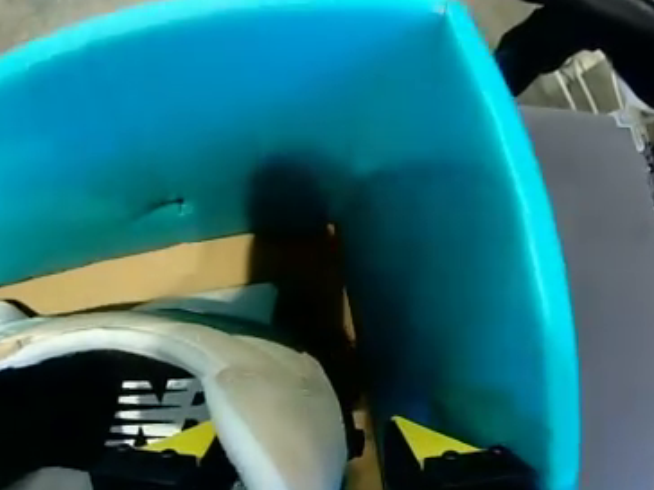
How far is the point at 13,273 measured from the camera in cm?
14.0

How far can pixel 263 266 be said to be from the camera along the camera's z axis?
182 mm

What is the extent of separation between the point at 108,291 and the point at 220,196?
8.8 centimetres

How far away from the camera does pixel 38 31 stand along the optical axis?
36.72 inches

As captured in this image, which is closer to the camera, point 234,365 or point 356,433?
point 234,365

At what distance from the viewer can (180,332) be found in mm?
90

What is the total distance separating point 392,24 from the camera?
0.065 metres

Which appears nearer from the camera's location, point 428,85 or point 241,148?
point 428,85

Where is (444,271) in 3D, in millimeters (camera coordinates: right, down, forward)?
(29, 6, 89)

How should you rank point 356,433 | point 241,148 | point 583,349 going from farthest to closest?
point 583,349 > point 356,433 > point 241,148

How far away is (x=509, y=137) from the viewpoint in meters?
0.060

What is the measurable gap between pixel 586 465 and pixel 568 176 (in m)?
0.231

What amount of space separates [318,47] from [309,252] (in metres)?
0.126

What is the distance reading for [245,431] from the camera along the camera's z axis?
0.065 metres

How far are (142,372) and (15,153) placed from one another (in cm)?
9.2

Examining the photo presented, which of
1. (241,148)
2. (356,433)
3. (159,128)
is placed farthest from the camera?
(356,433)

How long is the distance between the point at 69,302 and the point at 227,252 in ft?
0.295

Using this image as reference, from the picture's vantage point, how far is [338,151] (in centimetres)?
11.6

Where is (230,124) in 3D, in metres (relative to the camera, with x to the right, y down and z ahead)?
(-0.024, -0.030, 0.089)

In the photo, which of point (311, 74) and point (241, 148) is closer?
point (311, 74)

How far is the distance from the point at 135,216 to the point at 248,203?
0.144 ft

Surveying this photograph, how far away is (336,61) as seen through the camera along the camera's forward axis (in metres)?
0.074

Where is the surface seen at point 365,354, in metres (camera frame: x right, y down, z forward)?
(0.019, 0.052, 0.176)
